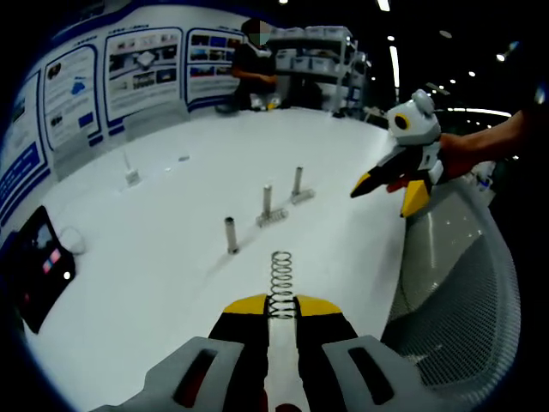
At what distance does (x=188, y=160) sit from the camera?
0.481 m

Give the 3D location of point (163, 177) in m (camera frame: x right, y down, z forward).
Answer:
(-0.293, -0.084, 0.398)

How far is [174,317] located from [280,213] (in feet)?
0.769

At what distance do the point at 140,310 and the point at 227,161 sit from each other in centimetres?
41.5

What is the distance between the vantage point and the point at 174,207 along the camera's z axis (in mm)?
311

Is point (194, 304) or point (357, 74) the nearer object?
point (194, 304)

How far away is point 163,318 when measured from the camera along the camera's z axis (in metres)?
0.155

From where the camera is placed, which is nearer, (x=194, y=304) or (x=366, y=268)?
(x=194, y=304)

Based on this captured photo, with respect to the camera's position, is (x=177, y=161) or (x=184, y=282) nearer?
(x=184, y=282)

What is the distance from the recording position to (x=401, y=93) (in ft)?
13.116

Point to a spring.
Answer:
(281,273)

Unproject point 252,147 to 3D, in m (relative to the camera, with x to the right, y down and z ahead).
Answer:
(-0.082, -0.207, 0.574)

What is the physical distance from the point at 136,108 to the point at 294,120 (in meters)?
1.746

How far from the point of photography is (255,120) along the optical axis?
3.102 feet

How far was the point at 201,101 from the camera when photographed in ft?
6.444

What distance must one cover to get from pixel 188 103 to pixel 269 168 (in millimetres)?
2161

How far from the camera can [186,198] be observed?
0.335 meters

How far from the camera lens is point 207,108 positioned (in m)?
2.102
